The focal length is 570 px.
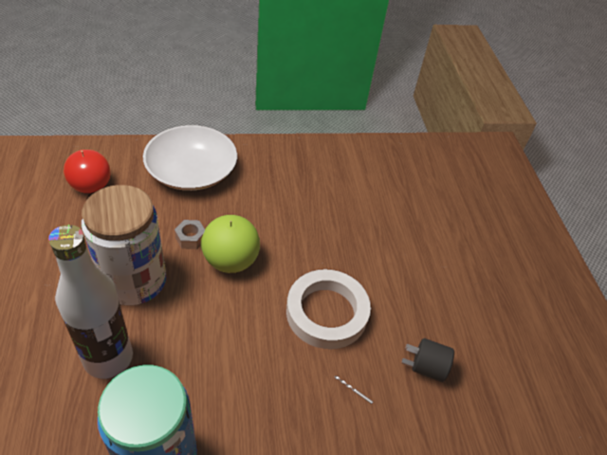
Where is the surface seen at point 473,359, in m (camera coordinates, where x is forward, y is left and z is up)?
(0.747, -0.225, -0.175)

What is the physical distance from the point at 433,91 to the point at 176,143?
55.30 inches

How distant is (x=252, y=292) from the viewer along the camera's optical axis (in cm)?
78.4

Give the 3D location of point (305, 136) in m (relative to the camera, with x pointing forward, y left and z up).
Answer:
(1.012, -0.004, 0.162)

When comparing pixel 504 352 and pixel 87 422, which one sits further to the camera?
pixel 504 352

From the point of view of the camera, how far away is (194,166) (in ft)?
3.053

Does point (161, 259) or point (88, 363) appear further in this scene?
point (161, 259)

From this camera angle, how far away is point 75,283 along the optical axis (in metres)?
0.558

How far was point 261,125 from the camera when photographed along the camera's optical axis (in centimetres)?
212.6

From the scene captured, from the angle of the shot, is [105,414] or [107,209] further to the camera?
[107,209]

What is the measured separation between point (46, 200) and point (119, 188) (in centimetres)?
23.8

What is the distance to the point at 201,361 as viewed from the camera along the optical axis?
0.709m

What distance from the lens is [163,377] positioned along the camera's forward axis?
539mm

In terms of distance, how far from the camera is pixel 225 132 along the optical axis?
2082mm

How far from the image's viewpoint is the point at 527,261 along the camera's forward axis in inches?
34.17

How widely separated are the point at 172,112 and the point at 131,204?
1538 millimetres

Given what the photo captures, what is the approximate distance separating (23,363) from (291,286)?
35.1 cm
